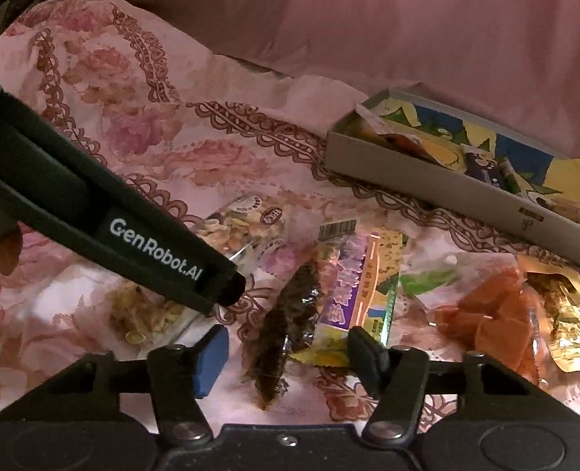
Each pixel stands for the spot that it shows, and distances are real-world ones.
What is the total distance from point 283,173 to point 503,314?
220 mm

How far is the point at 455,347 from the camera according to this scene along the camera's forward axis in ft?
0.539

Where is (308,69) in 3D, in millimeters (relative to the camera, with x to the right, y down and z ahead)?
(32, -291, 538)

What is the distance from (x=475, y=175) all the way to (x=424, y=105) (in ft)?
0.614

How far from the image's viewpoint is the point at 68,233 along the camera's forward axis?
0.062m

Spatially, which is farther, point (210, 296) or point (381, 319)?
point (381, 319)

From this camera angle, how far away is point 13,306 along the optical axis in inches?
5.79

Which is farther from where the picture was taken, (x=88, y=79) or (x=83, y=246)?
(x=88, y=79)

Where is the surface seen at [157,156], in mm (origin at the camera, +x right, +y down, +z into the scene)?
(-145, -89, 347)

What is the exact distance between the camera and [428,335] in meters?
0.173

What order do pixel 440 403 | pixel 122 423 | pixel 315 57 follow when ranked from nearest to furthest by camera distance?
1. pixel 122 423
2. pixel 440 403
3. pixel 315 57

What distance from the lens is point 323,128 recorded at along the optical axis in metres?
0.341

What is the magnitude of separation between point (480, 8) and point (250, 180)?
0.528 meters

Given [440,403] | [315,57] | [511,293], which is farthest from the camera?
[315,57]

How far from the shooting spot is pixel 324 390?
0.139 m

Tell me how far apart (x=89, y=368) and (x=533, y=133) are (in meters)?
0.577

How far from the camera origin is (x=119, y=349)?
134mm

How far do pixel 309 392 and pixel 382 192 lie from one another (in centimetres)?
19.5

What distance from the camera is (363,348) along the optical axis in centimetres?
10.3

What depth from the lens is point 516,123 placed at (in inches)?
16.47

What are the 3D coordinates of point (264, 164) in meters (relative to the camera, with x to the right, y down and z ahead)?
(-0.025, -0.070, 0.324)

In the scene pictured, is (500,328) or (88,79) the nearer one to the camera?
(500,328)

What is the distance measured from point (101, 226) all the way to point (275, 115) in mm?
308
